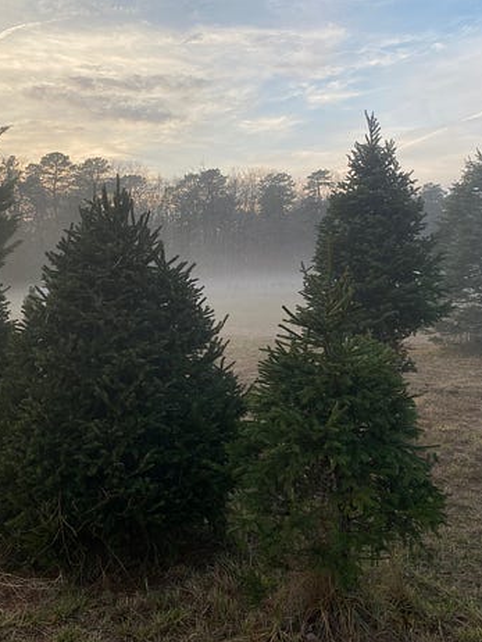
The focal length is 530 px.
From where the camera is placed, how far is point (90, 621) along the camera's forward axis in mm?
4249

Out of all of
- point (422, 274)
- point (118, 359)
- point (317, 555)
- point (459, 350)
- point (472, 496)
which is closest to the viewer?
point (317, 555)

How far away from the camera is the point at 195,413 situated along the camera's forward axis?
15.8 ft

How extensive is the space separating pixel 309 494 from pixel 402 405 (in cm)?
96

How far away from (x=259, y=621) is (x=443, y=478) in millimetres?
4631

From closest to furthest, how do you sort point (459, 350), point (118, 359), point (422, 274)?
point (118, 359) < point (422, 274) < point (459, 350)

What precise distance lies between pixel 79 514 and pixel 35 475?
1.61 feet

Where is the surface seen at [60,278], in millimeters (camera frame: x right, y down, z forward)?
(-1701, -403, 4967)

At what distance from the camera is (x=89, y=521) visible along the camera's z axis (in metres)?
4.44

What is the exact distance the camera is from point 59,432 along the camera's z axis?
4.54 metres

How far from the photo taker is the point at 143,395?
15.5ft

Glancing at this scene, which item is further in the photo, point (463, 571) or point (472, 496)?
point (472, 496)

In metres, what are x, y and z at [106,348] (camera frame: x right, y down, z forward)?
(-1.21, 0.24, 4.77)

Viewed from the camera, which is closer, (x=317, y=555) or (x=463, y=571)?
(x=317, y=555)

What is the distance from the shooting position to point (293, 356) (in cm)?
417

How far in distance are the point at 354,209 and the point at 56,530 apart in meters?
8.40

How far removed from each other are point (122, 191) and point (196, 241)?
58.9m

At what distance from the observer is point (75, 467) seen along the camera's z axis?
4461 millimetres

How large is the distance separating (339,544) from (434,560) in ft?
7.26

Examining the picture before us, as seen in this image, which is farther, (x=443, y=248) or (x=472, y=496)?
(x=443, y=248)

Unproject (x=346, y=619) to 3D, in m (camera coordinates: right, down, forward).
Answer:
(0.75, 2.12, 4.00)

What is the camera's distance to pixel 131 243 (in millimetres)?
5171

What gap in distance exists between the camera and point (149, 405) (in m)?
4.65
